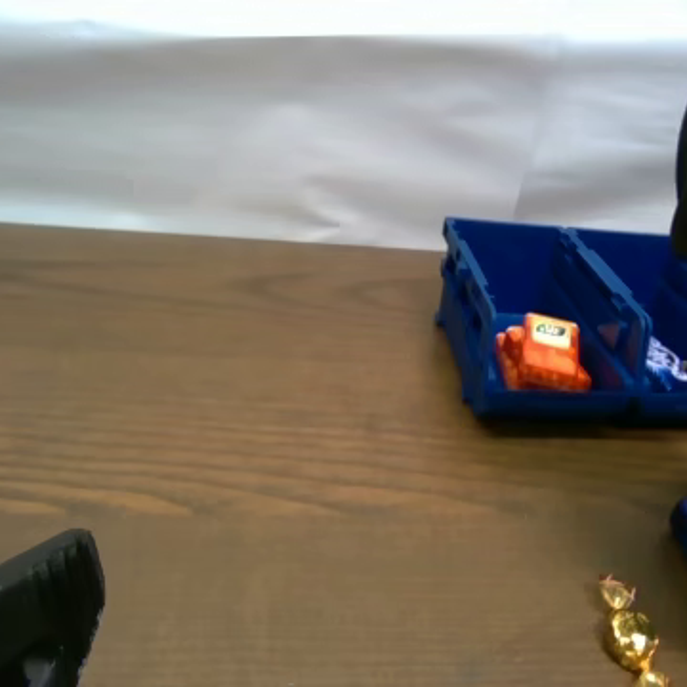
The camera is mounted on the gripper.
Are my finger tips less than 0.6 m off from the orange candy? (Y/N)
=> Y
